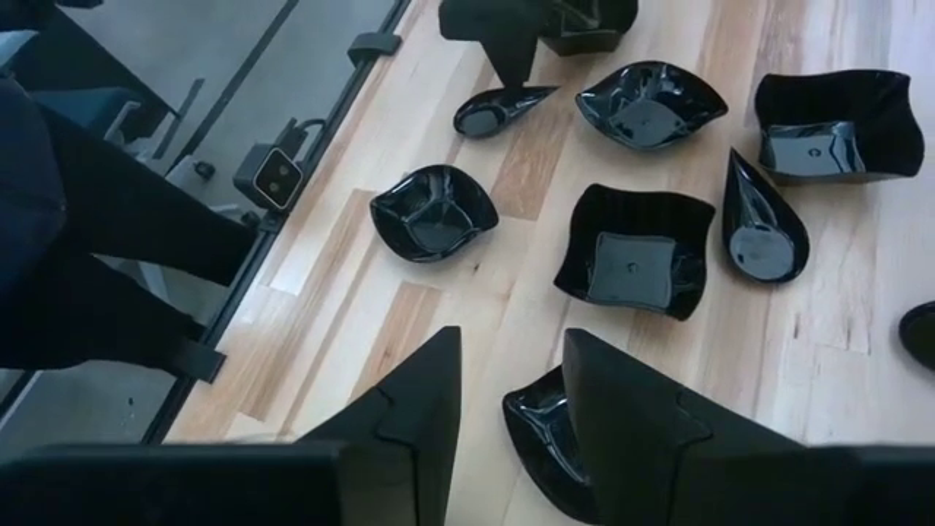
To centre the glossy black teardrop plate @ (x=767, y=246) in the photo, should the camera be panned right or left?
right
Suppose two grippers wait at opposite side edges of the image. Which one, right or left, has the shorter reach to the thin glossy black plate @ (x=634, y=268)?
right
